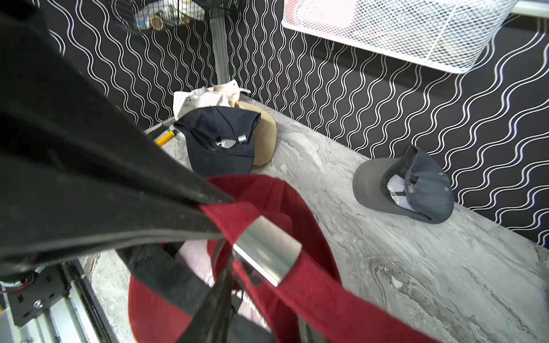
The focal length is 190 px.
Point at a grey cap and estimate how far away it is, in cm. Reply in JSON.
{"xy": [427, 189], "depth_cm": 50.0}
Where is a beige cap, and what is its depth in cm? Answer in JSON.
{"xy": [266, 130], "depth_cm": 61.9}
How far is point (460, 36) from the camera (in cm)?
32.0
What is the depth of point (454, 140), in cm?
48.4
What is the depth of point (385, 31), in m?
0.382
